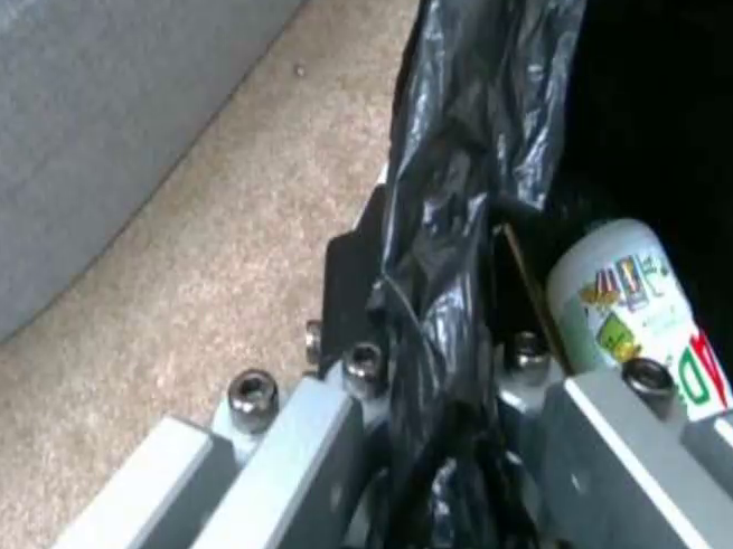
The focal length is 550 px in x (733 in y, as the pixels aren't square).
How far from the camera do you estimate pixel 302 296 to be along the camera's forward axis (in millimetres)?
401

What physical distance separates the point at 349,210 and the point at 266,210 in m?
0.067

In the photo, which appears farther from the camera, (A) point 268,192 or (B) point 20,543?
(A) point 268,192

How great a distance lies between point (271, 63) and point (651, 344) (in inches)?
14.61

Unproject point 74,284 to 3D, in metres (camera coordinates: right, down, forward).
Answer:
(-0.231, 0.006, 0.418)

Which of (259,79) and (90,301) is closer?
(90,301)

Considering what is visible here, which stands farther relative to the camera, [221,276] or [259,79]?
[259,79]

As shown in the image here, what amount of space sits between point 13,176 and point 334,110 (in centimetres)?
24.2

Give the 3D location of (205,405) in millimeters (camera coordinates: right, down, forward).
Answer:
(-110, 67, 371)

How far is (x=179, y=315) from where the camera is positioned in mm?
399

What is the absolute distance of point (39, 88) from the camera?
32.3 centimetres

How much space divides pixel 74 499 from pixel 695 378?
355 millimetres

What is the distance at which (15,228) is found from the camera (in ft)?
1.170

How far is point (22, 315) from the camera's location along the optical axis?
1.315 feet

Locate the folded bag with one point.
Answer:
(484,95)

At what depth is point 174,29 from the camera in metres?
0.388

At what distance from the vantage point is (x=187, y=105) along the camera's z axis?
1.419 ft

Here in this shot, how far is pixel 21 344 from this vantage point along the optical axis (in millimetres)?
400
